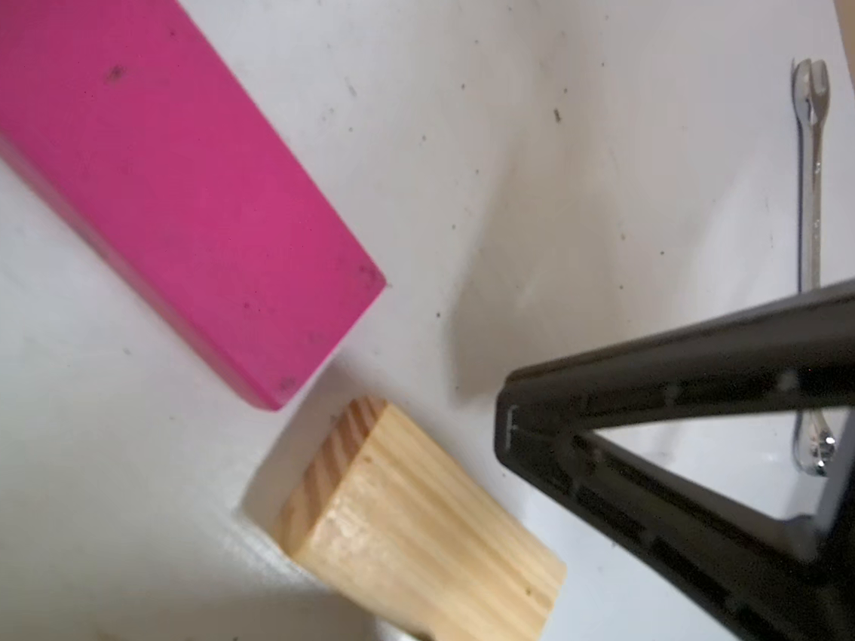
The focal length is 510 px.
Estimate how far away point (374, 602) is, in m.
0.087
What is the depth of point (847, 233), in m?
0.249
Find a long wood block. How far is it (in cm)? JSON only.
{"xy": [61, 48], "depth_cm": 6.2}
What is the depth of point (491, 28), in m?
0.114
